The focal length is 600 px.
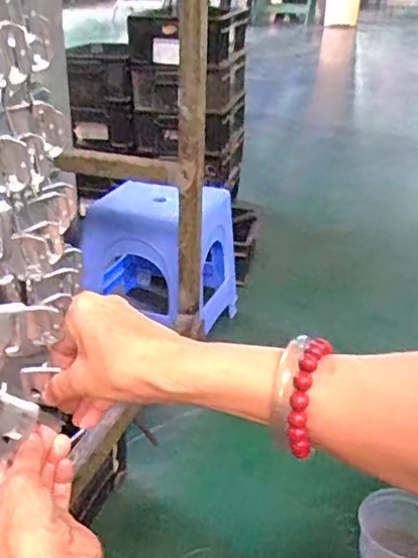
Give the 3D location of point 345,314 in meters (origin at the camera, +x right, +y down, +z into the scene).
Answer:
(0.341, 0.090, 1.509)

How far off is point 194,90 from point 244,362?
1.972 ft

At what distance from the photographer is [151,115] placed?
1.633 meters

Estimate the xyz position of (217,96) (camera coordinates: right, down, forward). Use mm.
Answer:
(22, -498, 1683)

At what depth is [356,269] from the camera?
1.563m

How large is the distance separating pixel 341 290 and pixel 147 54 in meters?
0.764

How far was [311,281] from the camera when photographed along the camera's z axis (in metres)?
1.510

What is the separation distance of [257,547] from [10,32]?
2.226 ft

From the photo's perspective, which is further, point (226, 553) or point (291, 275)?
point (291, 275)

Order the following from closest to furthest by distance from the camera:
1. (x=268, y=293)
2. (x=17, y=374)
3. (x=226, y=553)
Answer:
(x=17, y=374) → (x=226, y=553) → (x=268, y=293)

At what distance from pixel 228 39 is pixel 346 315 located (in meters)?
0.806

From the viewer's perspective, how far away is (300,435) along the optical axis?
300mm

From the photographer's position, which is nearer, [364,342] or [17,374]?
[17,374]

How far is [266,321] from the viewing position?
146.0 centimetres

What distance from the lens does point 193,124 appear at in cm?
85.2

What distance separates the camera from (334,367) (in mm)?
298

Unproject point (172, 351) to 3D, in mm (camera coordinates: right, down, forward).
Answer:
(-21, 41, 331)

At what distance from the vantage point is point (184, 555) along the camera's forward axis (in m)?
0.760

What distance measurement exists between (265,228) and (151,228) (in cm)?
47.2

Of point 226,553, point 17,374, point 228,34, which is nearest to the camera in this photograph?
point 17,374

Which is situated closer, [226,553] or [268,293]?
[226,553]

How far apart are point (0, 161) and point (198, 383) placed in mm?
158

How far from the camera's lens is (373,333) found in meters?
1.534
